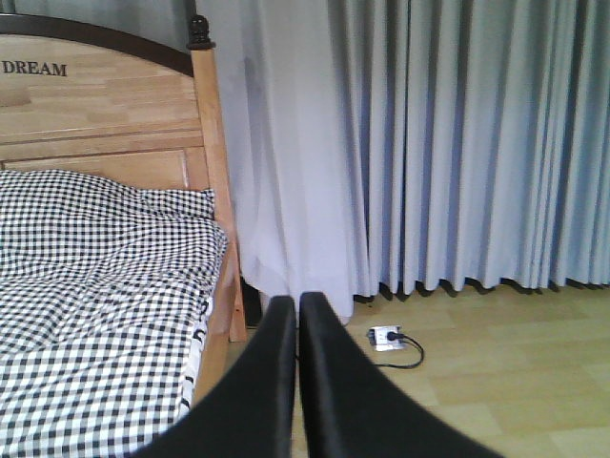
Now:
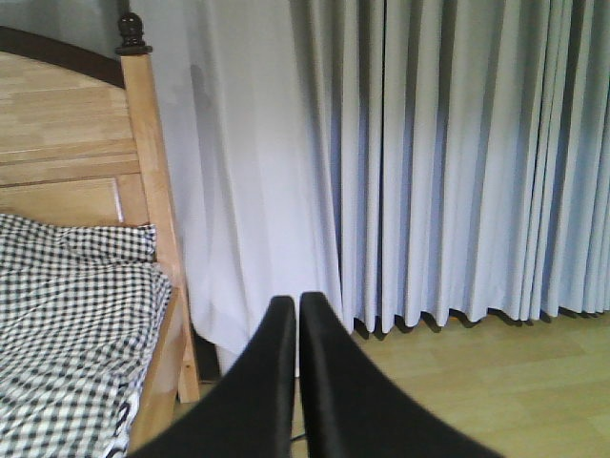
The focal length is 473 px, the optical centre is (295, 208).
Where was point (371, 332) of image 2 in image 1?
[394, 294]
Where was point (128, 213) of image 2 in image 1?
[192, 179]
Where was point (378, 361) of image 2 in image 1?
[400, 317]
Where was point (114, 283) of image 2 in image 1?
[185, 231]
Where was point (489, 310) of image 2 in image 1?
[502, 280]
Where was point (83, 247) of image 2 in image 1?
[158, 204]
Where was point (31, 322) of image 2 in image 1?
[125, 254]
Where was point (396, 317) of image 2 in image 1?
[417, 282]
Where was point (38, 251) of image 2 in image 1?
[125, 205]
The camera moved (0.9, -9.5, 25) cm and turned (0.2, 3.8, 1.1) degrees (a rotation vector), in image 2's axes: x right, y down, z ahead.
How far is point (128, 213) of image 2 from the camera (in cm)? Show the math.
In image 1: (192, 179)
Lens distortion: small
With the camera's turn undone = (192, 179) rotated by (-0.2, -3.8, -1.1) degrees = (158, 183)
Disparity in x = 158 - 128 = 30 px
Pixels from centre = 158 - 295 = -137 px
Depth = (focal length * move right - pixels from centre * move ahead) / disparity = (473 * 0.9 - (-137) * 25) / 30 = (425.7 - (-3425)) / 30 = 3850.7 / 30 = 128.4 cm
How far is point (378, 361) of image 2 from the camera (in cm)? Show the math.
In image 1: (400, 317)
Lens distortion: small
With the camera's turn undone = (400, 317) rotated by (-0.2, -3.8, -1.1) degrees = (370, 316)
Disparity in y = 316 - 361 = -45 px
Pixels from centre = 316 - 208 = 108 px
Depth = (focal length * move down - pixels from centre * move ahead) / disparity = (473 * (-9.5) - 108 * 25) / (-45) = (-4493.5 - 2700) / (-45) = -7193.5 / (-45) = 159.9 cm
